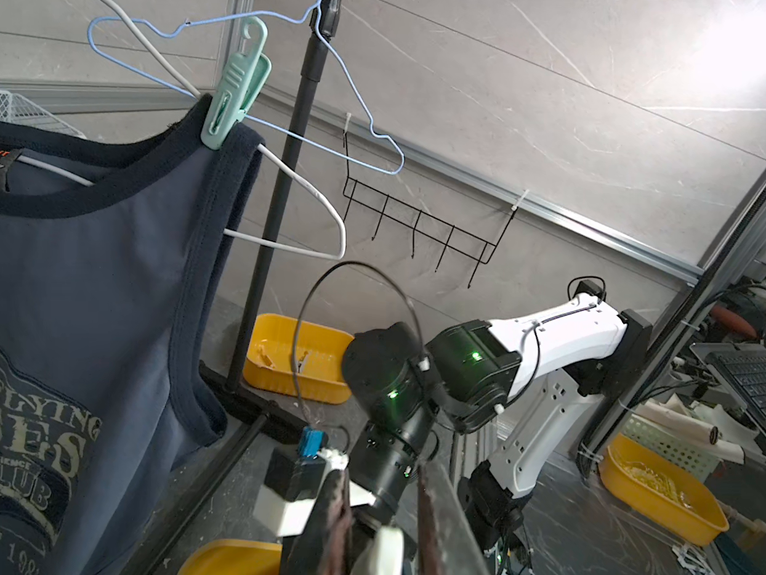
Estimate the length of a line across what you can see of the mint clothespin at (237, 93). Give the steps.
True span ≈ 6.8 cm
Edges: (224, 141), (259, 18)
Apparent span = √((259 − 224)² + (141 − 18)²) = 128 px
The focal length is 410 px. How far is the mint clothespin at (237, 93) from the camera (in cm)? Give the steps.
Depth = focal length × true span ÷ apparent span = 410 × 6.8 ÷ 128 = 21.8 cm
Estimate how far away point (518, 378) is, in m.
0.430
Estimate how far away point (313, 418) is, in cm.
79.0
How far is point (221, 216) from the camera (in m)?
0.262
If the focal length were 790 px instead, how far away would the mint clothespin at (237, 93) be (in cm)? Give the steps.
Depth = focal length × true span ÷ apparent span = 790 × 6.8 ÷ 128 = 42.0 cm
